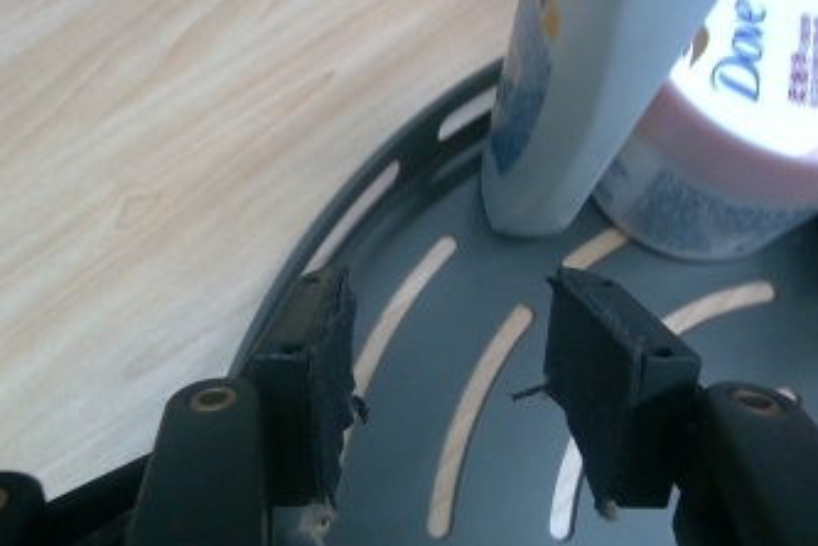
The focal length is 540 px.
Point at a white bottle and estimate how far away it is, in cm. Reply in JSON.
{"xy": [595, 47], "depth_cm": 11.6}
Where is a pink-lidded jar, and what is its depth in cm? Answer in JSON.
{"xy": [784, 116], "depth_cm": 14.5}
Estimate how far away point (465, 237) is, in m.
0.211
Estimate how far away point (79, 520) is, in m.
0.064
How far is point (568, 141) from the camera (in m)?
0.146
